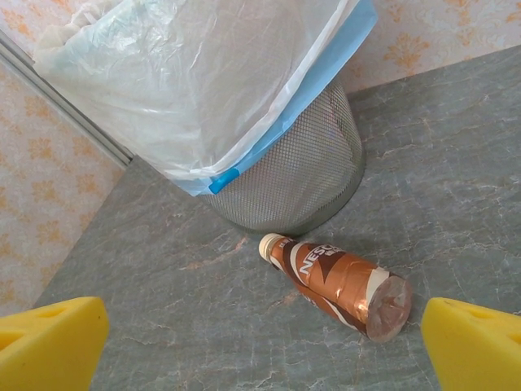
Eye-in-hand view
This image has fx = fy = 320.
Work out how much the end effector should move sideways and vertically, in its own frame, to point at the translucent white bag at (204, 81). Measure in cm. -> Left: 4.0 centimetres, up: 4.7 centimetres.
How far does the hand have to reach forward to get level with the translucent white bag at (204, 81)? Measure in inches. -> Approx. 6.1 inches.
